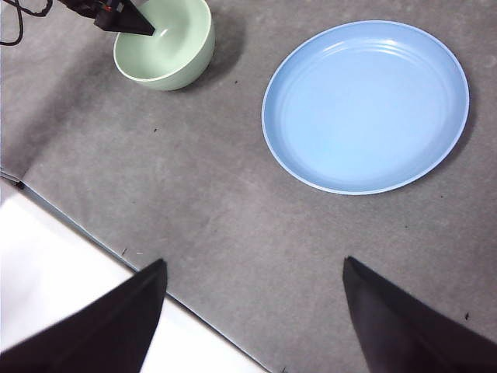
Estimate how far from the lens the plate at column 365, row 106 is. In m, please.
0.374

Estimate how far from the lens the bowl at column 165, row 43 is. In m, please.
0.507

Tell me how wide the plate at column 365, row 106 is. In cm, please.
19.9

